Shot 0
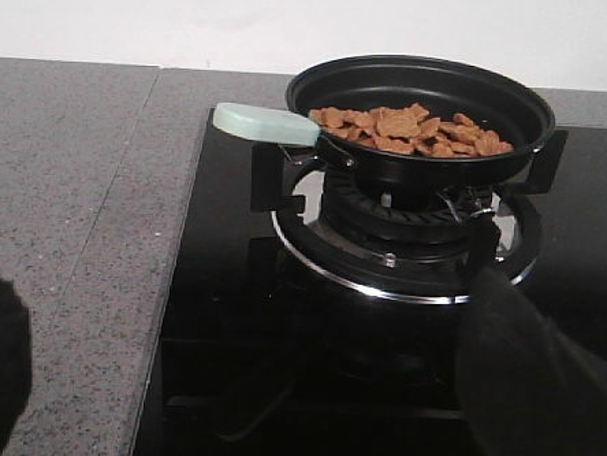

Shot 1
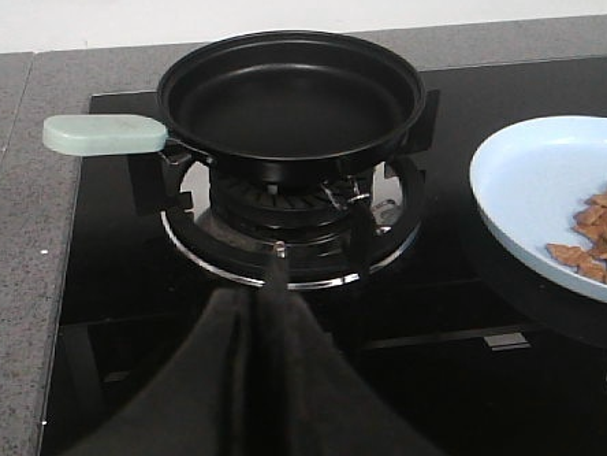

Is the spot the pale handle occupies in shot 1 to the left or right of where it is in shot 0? Left.
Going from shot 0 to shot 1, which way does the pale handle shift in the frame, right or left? Left.
